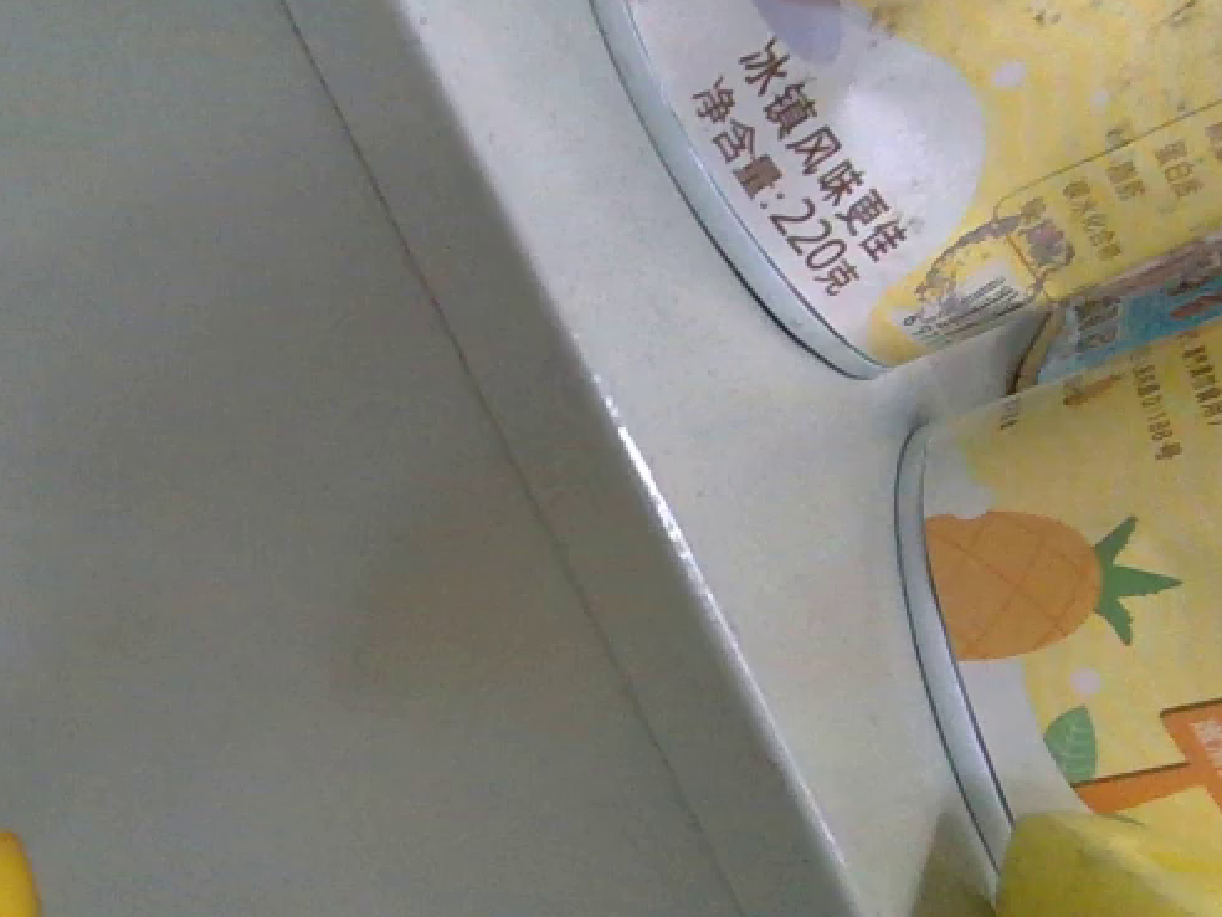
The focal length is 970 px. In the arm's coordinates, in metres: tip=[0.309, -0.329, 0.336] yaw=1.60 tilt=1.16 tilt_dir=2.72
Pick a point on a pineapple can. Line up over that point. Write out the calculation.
Pineapple can: pixel (1099, 664)
Going straight down, the gripper lands at: (516, 870)
Error right in the picture ≈ 0.039 m
Error up in the picture ≈ 0.018 m
Picture right, in the arm's axes = (cos(yaw), sin(yaw)) = (cos(1.60), sin(1.60)) = (-0.029, 1.000)
Picture up, in the arm's axes = (-sin(yaw), cos(yaw)) = (-1.000, -0.029)
Move = error right × picture right + error up × picture up = 0.039 × (-0.029, 1.000) + 0.018 × (-1.000, -0.029) = (-0.019, 0.038) m
Goal = tip + move = (0.309, -0.329) + (-0.019, 0.038) = (0.290, -0.291) m
Distance to move = √((-0.019)² + 0.038²) = 0.042 m
Already lined up (within 0.02 m)? 0.042 ≥ 0.02, so no
